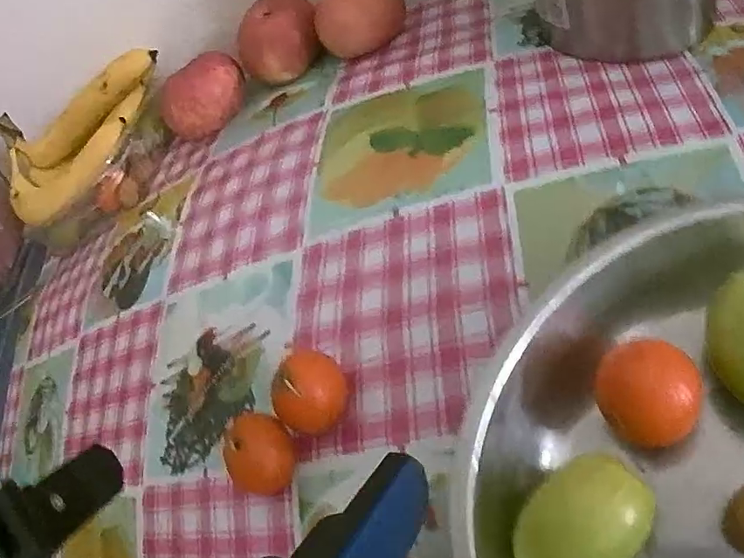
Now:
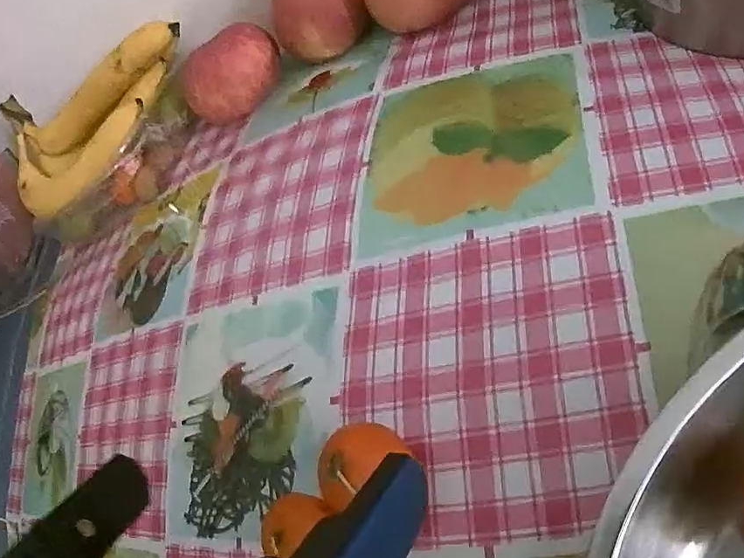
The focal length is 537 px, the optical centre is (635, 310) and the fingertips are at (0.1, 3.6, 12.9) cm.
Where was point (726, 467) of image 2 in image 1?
[583, 367]
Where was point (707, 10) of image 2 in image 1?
[593, 24]
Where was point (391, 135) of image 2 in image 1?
[337, 141]
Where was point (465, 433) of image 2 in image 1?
[386, 359]
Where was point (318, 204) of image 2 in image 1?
[277, 198]
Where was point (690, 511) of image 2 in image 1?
[553, 401]
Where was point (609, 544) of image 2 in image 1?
[476, 424]
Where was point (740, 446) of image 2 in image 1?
[593, 350]
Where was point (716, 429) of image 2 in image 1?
[568, 335]
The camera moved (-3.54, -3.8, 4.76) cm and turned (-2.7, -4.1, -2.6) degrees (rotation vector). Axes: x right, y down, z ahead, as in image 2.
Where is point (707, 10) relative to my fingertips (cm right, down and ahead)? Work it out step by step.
Match in image 1: (593, 24)
Lens distortion: too large to triangulate
Estimated depth ≈ 23.9 cm
Right of the camera ≈ 3.7 cm
Down from the camera ≈ -15.2 cm
From the fingertips = (right, down, depth) - fingertips = (3.7, -15.2, 23.9) - (0.1, 3.6, 12.9) = (3.6, -18.8, 11.0) cm
Between the fingers? no
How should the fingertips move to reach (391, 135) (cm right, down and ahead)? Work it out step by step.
Match in image 1: (337, 141)
Lens distortion: too large to triangulate
Estimated depth ≈ 25.5 cm
Right of the camera ≈ -13.0 cm
Down from the camera ≈ -9.3 cm
From the fingertips = (right, down, depth) - fingertips = (-13.0, -9.3, 25.5) - (0.1, 3.6, 12.9) = (-13.1, -12.9, 12.6) cm
Between the fingers? no
